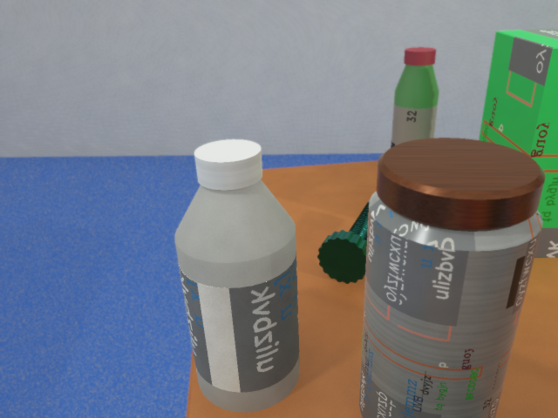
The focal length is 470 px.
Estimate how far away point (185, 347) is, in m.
1.44
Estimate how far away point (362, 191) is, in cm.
48.4
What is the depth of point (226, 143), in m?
0.22
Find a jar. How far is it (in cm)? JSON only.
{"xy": [445, 276], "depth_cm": 16.4}
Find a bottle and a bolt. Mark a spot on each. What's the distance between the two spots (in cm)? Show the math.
Bottle: at (416, 97), depth ≈ 46.1 cm
Bolt: at (346, 252), depth ≈ 33.0 cm
Gap across the image ≈ 16.6 cm
Depth gap = 46.1 - 33.0 = 13.1 cm
Straight-line distance = √(gap across the image² + depth gap²) = √(16.6² + 13.1²) = 21.1 cm
